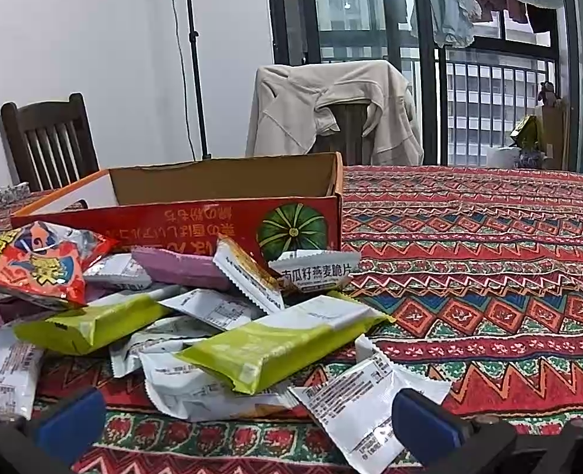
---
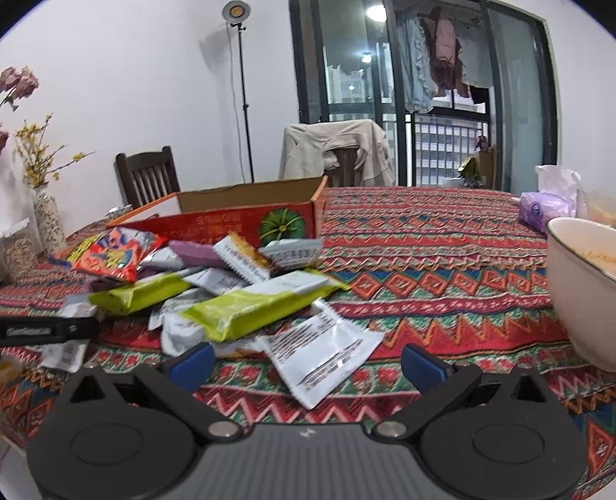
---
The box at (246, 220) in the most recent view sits 34 centimeters from the camera.
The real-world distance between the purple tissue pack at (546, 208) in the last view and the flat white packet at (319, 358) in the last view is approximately 48 centimeters.
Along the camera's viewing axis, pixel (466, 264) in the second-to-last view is 39 centimeters out.
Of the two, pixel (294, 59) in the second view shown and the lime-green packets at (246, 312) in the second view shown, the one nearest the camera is the lime-green packets at (246, 312) in the second view shown.
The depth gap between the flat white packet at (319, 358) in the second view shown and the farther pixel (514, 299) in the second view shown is 5 centimeters.
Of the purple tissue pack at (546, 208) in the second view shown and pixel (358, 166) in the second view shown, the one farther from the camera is pixel (358, 166) in the second view shown.
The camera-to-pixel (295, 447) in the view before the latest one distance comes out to 19 centimeters.
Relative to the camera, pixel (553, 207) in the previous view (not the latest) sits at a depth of 57 centimeters.
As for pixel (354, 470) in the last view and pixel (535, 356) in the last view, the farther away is pixel (535, 356) in the last view.
